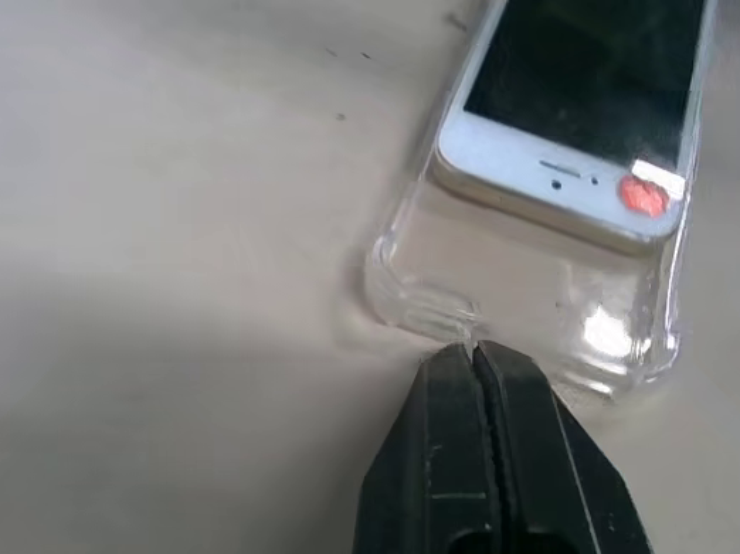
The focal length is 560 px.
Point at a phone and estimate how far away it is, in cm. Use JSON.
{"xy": [567, 131], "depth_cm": 11.9}
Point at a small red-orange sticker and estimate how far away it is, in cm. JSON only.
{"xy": [642, 197], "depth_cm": 11.4}
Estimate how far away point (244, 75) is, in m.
0.124
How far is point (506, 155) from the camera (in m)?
0.114
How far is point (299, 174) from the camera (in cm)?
11.5
